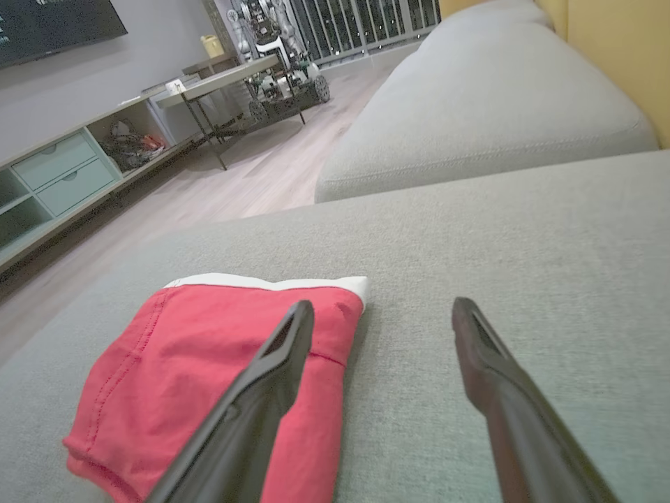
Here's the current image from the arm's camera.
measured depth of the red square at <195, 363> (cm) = 21.0
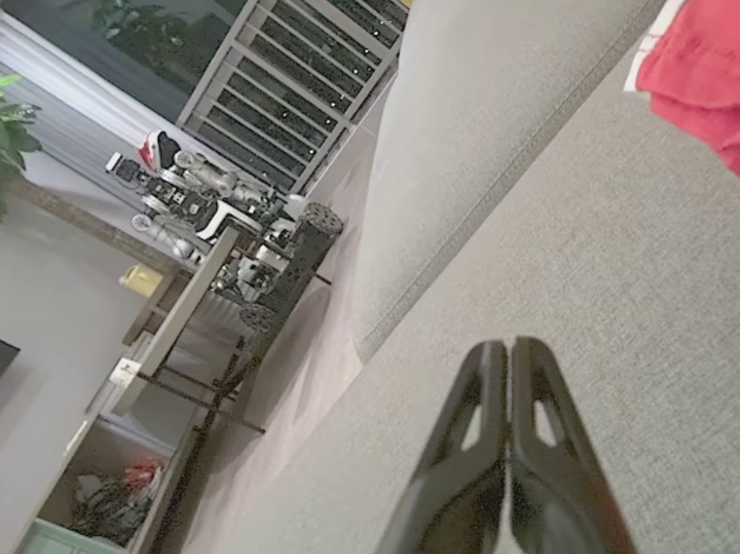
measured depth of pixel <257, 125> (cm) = 461.8
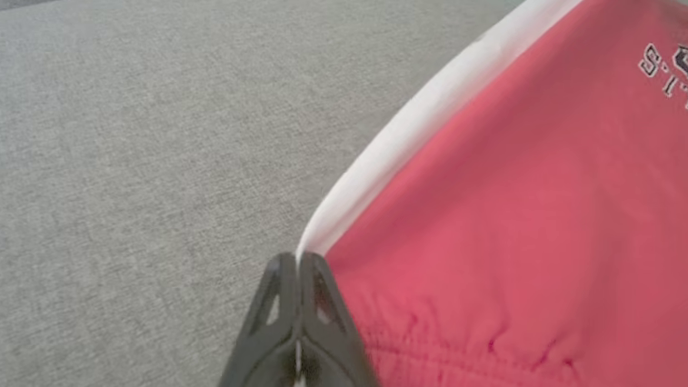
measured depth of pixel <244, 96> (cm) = 20.0
